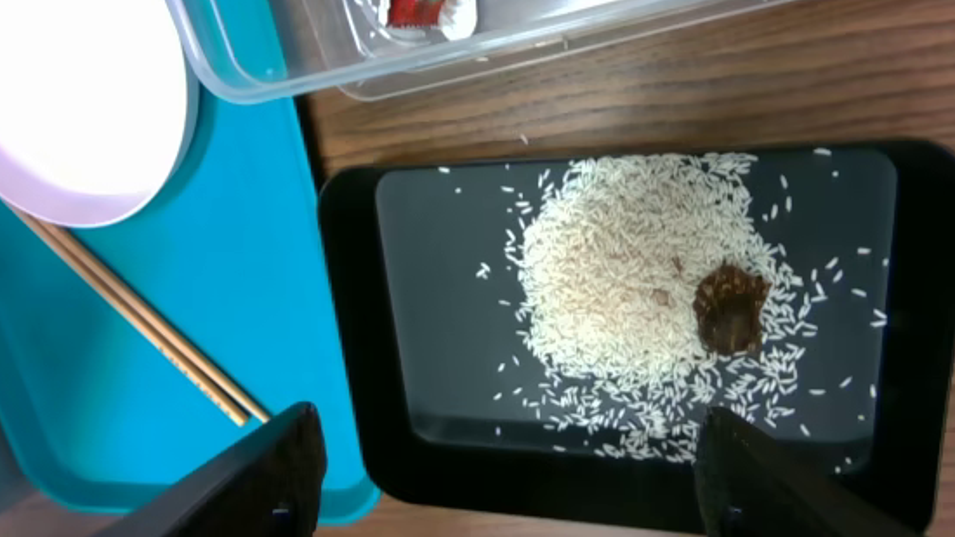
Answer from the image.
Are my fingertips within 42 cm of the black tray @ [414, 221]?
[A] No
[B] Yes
B

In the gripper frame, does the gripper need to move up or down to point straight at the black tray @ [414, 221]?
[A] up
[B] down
B

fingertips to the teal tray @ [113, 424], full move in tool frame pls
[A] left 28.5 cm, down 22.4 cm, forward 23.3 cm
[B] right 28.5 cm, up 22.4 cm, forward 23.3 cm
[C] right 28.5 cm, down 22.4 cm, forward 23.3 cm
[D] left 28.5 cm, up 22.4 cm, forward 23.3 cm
A

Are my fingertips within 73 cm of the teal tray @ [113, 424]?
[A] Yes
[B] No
A

